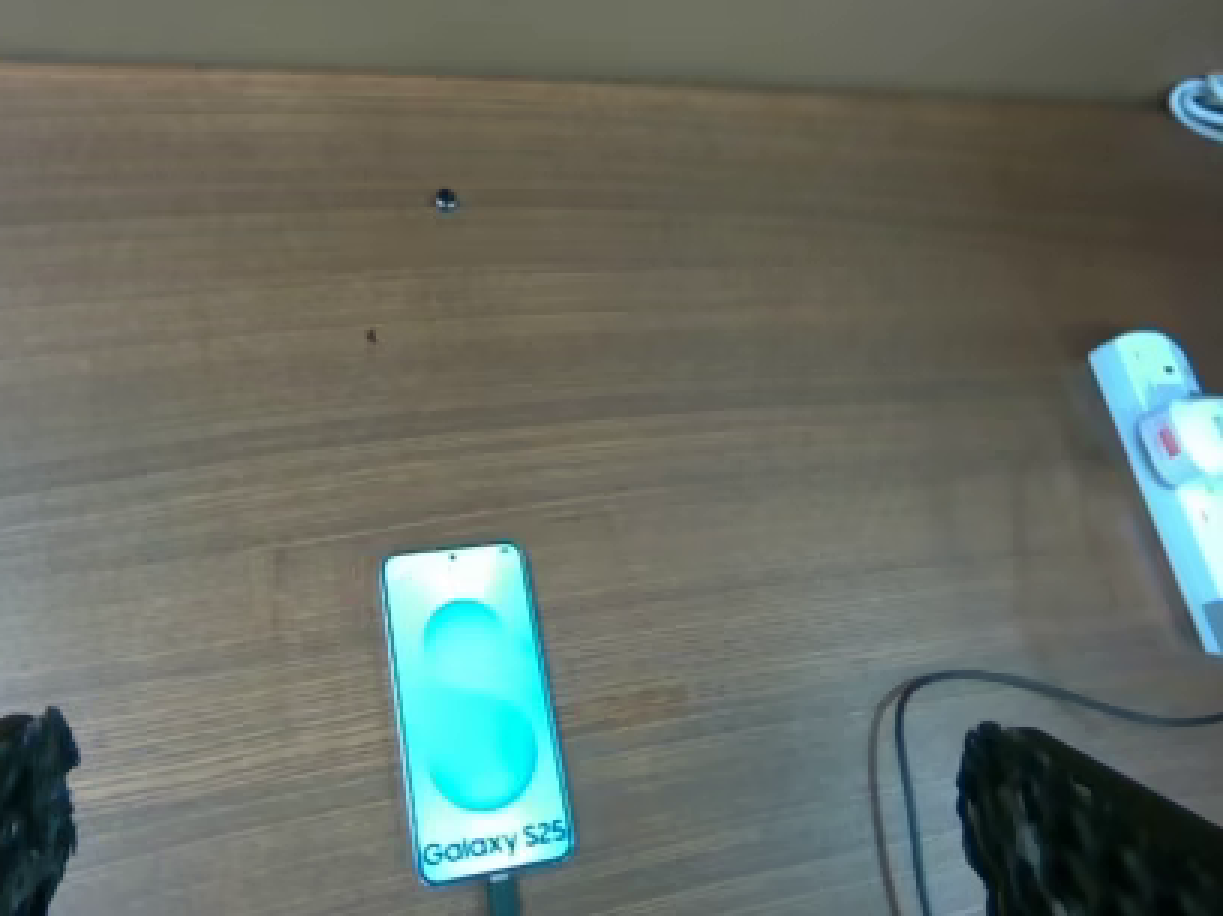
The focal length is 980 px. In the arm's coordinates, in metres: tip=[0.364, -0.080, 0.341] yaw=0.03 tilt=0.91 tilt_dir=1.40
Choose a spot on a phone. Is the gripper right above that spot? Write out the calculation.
Phone: at (488, 803)
Spot straight below the gripper: (316, 846)
Error right in the image ≈ 0.072 m
Error up in the image ≈ 0.019 m
Image right, in the arm's axes = (cos(yaw), sin(yaw)) = (cos(0.03), sin(0.03)) = (1.000, 0.030)
Image up, in the arm's axes = (-sin(yaw), cos(yaw)) = (-0.030, 1.000)
Move = error right × image right + error up × image up = 0.072 × (1.000, 0.030) + 0.019 × (-0.030, 1.000) = (0.071, 0.021) m
Goal = tip + move = (0.364, -0.080) + (0.071, 0.021) = (0.435, -0.059) m
Distance to move = √(0.071² + 0.021²) = 0.074 m
Lined up (within 0.02 m)? 0.074 ≥ 0.02, so no
